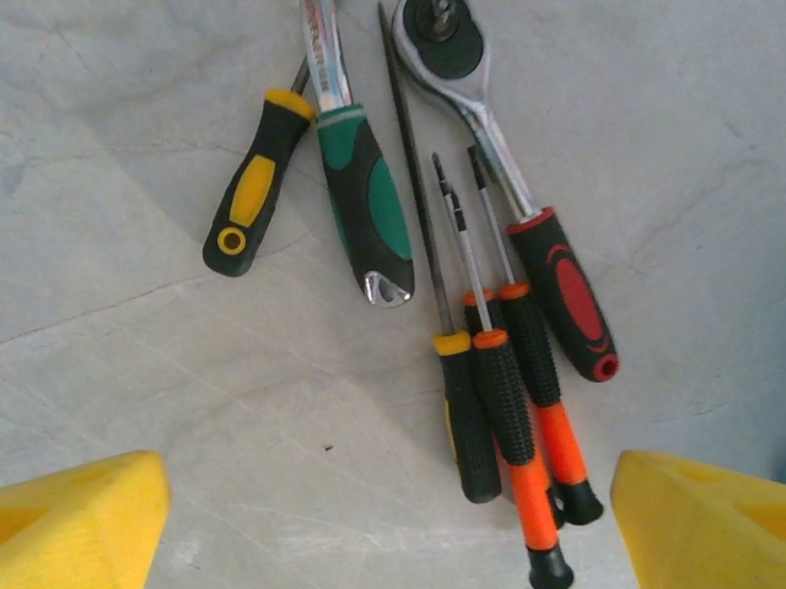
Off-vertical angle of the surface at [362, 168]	87°
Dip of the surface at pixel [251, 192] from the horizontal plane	6°
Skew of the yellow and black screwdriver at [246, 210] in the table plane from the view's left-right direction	67°
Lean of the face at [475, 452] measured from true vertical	72°
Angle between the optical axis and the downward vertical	11°
